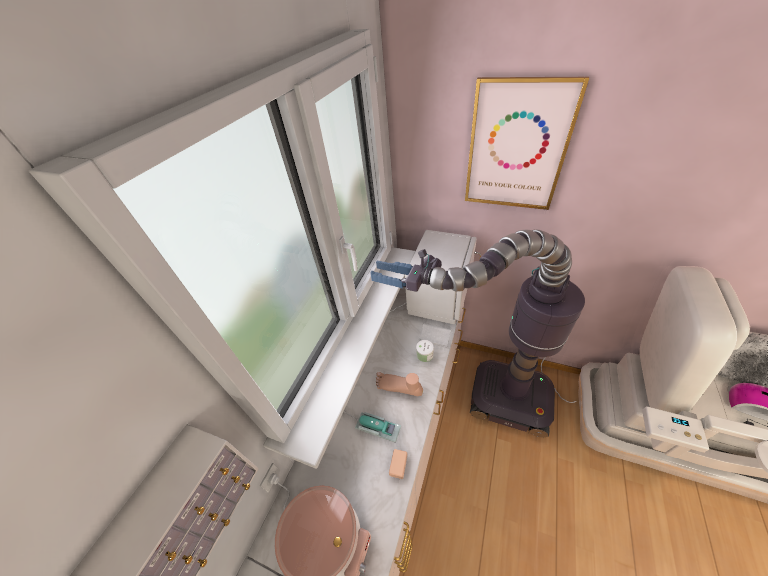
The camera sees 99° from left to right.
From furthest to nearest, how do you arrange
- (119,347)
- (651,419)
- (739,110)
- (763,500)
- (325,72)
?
1. (763,500)
2. (651,419)
3. (739,110)
4. (325,72)
5. (119,347)

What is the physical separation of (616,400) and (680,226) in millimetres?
1090

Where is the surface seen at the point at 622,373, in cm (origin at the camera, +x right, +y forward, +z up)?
(150.4, 205.2, -53.9)

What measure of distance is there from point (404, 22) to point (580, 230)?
130.5cm

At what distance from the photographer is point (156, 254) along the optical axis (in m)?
0.599

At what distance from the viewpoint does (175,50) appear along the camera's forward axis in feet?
2.079

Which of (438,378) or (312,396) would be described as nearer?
(312,396)

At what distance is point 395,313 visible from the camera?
197.2 centimetres

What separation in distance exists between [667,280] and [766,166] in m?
0.573

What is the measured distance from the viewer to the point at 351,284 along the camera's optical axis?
4.604 ft

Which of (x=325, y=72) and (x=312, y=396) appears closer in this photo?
(x=325, y=72)

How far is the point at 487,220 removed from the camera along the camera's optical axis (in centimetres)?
187.8

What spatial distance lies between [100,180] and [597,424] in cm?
262.8

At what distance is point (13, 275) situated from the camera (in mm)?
480

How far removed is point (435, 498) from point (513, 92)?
2.244m

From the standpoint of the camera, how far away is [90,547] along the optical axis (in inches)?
26.11

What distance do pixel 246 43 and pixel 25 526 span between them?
105.8 centimetres

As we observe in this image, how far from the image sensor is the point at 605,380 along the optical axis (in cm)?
212.3

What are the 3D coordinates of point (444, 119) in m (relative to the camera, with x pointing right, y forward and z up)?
(0.294, 1.582, 0.819)

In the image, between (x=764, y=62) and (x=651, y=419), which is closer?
(x=764, y=62)

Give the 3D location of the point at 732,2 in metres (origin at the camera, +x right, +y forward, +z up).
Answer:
(1.111, 1.038, 0.910)

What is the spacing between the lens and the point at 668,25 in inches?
44.05

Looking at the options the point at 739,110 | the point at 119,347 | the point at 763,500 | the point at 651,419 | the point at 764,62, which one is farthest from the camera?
the point at 763,500
